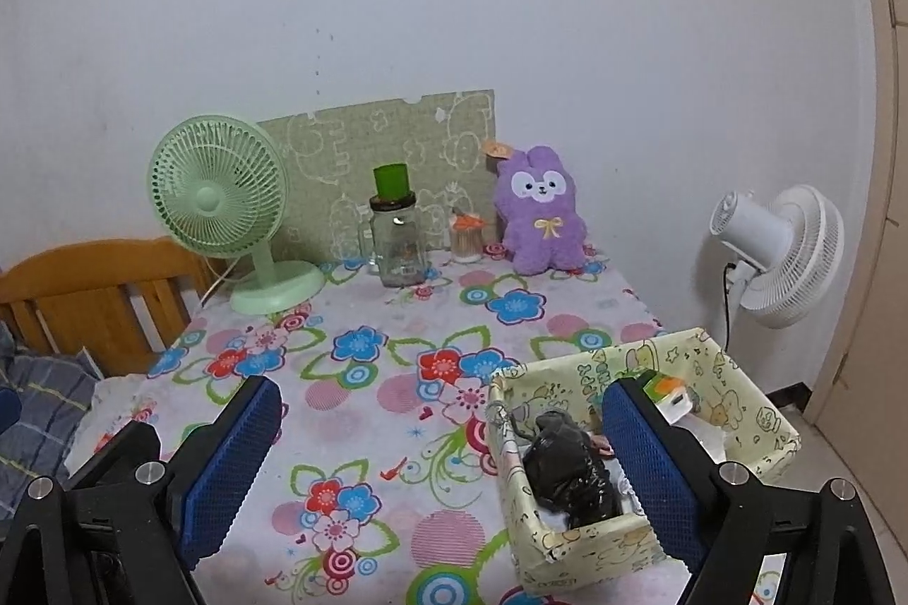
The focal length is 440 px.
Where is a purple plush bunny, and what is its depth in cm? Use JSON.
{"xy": [536, 191], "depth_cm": 67.3}
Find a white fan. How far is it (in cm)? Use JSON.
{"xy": [787, 242], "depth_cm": 60.7}
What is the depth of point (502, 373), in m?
0.318
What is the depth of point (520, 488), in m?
0.220
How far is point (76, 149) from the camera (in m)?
0.685
